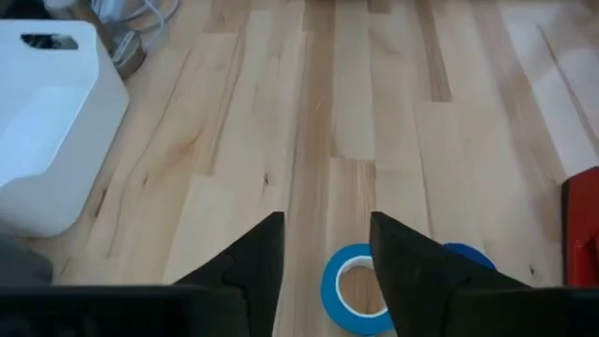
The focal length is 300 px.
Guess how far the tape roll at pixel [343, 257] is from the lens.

22.5 centimeters

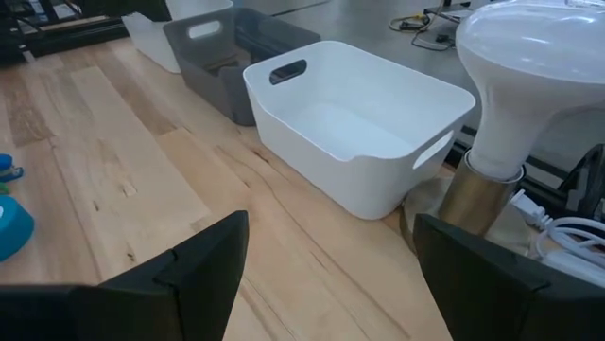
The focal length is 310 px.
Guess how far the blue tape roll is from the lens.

25.4 centimeters

